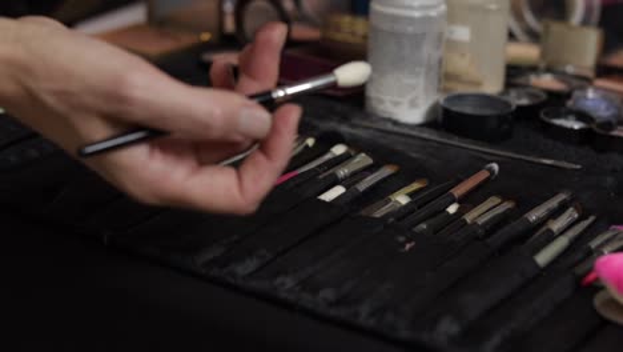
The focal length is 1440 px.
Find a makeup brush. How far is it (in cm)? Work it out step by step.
Pixel: (264, 99)
Edges: (77, 152), (370, 67)
Size in the image = √((370 − 77)² + (152 − 67)²) = 305 px
Actual size ≈ 17.0 cm
Distance = focal length × actual size / size in the image = 1440 × 17.0 / 305 = 80.3 cm
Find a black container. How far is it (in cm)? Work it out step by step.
Pixel: (478, 116)
Edges: (441, 110), (511, 122)
Size in the image = √((511 − 441)² + (122 − 110)²) = 71 px
Actual size ≈ 4.8 cm
Distance = focal length × actual size / size in the image = 1440 × 4.8 / 71 = 97.4 cm
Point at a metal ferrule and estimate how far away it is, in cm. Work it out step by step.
Pixel: (304, 87)
Edges: (273, 96), (336, 78)
Size in the image = √((336 − 273)² + (96 − 78)²) = 66 px
Actual size ≈ 3.6 cm
Distance = focal length × actual size / size in the image = 1440 × 3.6 / 66 = 78.5 cm
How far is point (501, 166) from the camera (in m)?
0.909
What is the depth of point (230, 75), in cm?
85.1
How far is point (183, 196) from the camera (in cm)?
73.9
